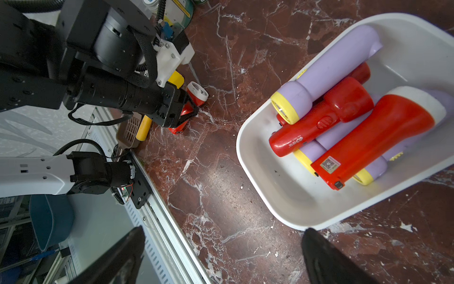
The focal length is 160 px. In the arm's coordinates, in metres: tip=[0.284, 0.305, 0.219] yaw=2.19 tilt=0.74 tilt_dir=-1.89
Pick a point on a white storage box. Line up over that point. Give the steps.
White storage box: pixel (316, 201)
Going straight down, the gripper lands at: (278, 187)
Error right in the picture ≈ 0.055 m
Error up in the picture ≈ -0.016 m
Picture right, in the arm's axes = (cos(yaw), sin(yaw)) = (cos(2.19), sin(2.19)) = (-0.580, 0.814)
Picture up, in the arm's axes = (-sin(yaw), cos(yaw)) = (-0.814, -0.580)
Move = error right × picture right + error up × picture up = 0.055 × (-0.580, 0.814) + (-0.016) × (-0.814, -0.580) = (-0.019, 0.054) m
New position = tip + move = (0.284, 0.305) + (-0.019, 0.054) = (0.265, 0.359) m
Length of the move = √((-0.019)² + 0.054²) = 0.057 m
Lined up before moving (within 0.02 m)? 0.057 ≥ 0.02, so no
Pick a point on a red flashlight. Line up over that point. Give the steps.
Red flashlight: pixel (347, 102)
Going straight down, the gripper lands at: (278, 187)
Error right in the picture ≈ 0.089 m
Error up in the picture ≈ 0.105 m
Picture right, in the arm's axes = (cos(yaw), sin(yaw)) = (cos(2.19), sin(2.19)) = (-0.580, 0.814)
Picture up, in the arm's axes = (-sin(yaw), cos(yaw)) = (-0.814, -0.580)
Move = error right × picture right + error up × picture up = 0.089 × (-0.580, 0.814) + 0.105 × (-0.814, -0.580) = (-0.137, 0.012) m
New position = tip + move = (0.284, 0.305) + (-0.137, 0.012) = (0.147, 0.317) m
Length of the move = √((-0.137)² + 0.012²) = 0.138 m
Lined up before moving (within 0.02 m)? 0.138 ≥ 0.02, so no
